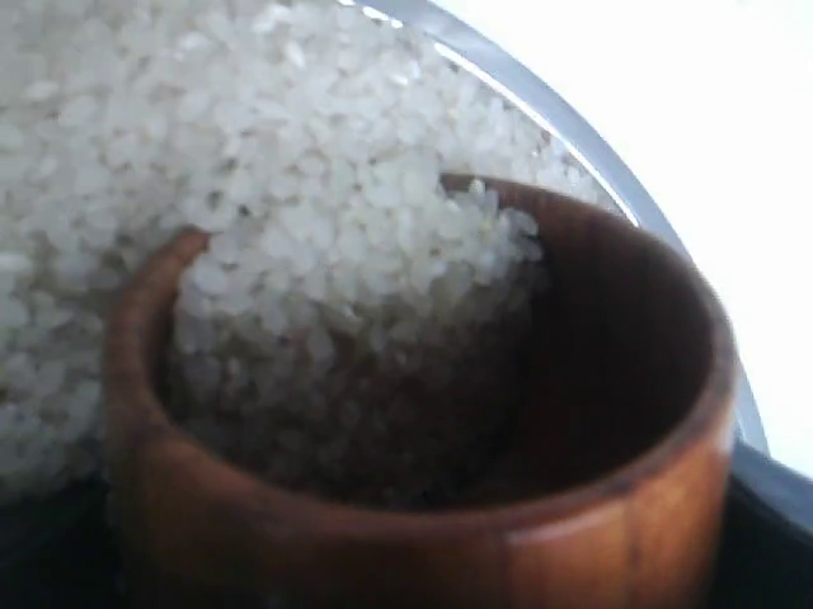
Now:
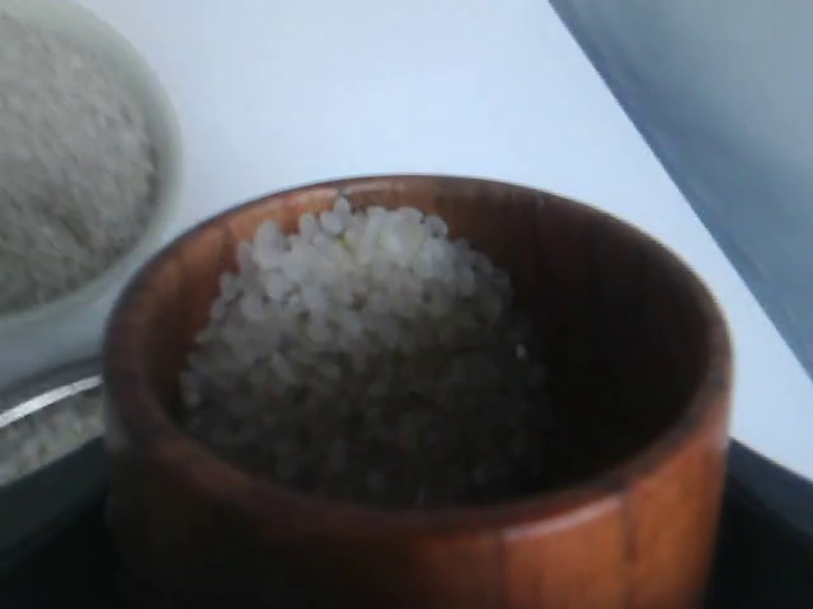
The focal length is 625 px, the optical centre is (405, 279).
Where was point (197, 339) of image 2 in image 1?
moved
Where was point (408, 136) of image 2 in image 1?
out of view
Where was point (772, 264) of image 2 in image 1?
out of view
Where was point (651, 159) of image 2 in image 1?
out of view
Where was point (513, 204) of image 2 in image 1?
moved
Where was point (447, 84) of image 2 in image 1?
out of view
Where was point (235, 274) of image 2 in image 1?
moved
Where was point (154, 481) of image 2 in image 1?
on the gripper
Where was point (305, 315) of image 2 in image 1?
moved
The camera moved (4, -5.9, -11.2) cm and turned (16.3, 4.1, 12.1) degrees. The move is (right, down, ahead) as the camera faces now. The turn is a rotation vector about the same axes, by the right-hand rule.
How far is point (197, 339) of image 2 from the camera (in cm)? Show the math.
Match in image 1: it moved, so can't triangulate
Estimated depth ≈ 8.9 cm
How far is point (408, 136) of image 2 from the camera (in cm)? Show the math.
Match in image 1: out of view, so can't triangulate
Estimated depth ≈ 32.5 cm
